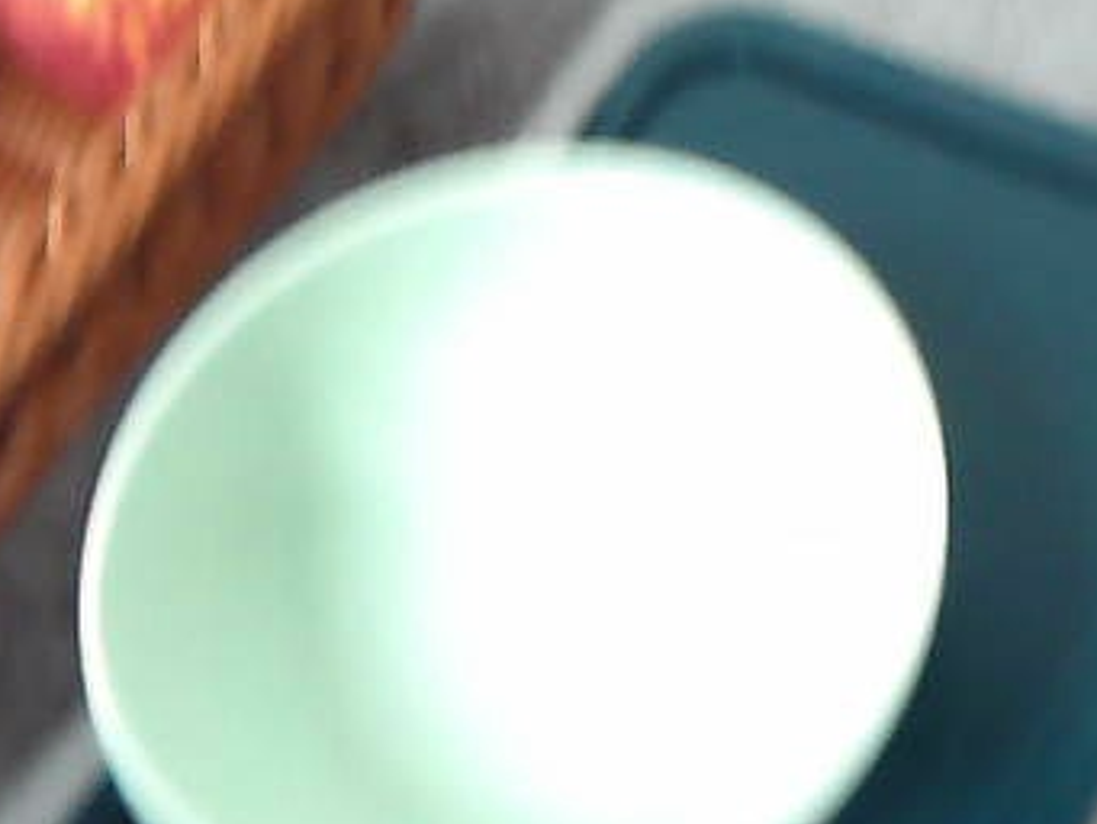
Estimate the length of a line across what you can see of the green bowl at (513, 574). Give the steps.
True size ≈ 13.0 cm
Edges: (85, 563), (940, 563)
Apparent size = 940 - 85 = 855 px
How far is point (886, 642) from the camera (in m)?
0.208
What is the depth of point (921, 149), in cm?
30.1
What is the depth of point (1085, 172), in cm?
28.9
